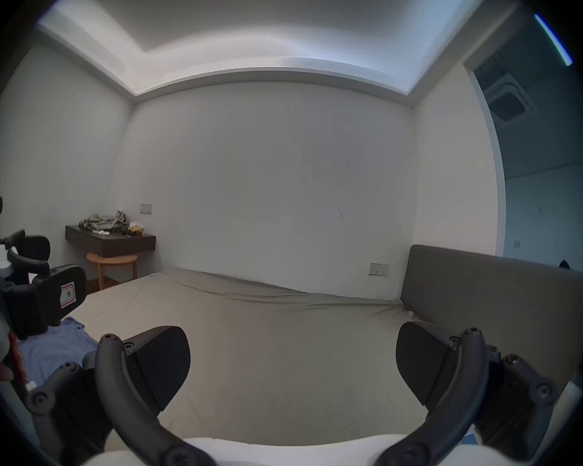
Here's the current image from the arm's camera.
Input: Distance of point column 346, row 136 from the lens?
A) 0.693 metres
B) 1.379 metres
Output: B) 1.379 metres
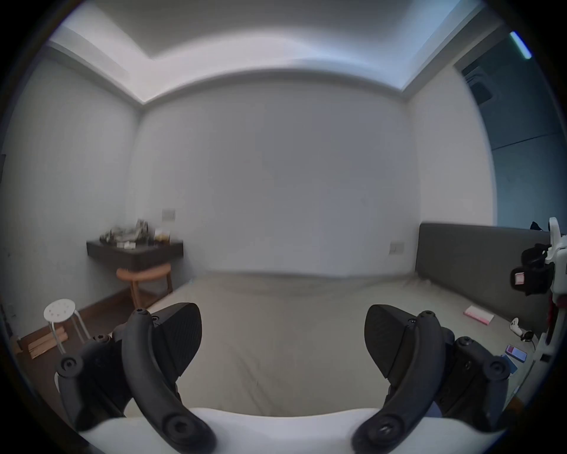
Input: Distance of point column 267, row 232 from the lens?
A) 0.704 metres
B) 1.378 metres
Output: B) 1.378 metres
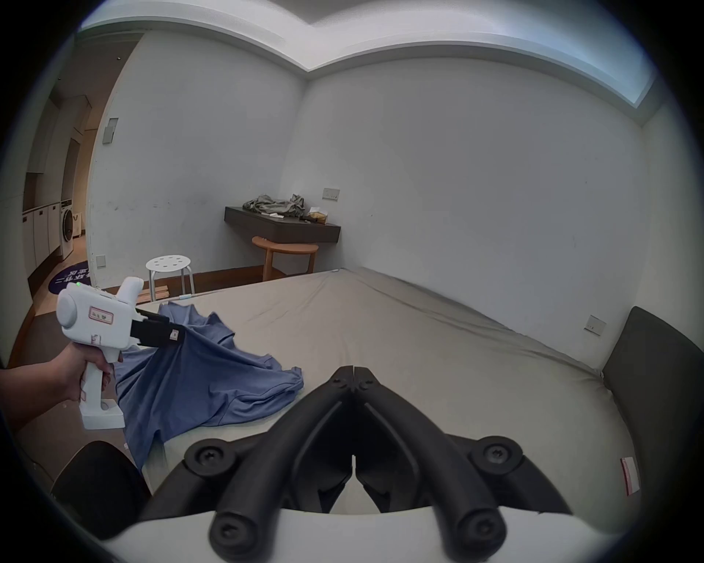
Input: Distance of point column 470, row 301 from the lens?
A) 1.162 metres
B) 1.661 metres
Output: A) 1.162 metres
